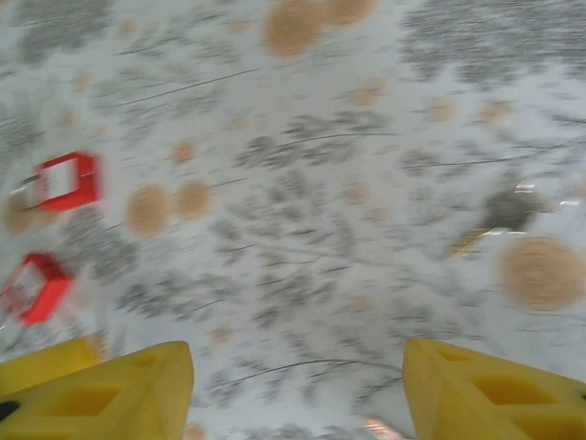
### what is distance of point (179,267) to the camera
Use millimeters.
270 mm

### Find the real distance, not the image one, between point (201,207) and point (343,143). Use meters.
0.110 m

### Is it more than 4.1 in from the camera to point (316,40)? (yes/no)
yes

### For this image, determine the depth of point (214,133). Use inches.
10.8 in

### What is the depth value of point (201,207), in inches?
10.6 in

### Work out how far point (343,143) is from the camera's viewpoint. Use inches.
9.4 in

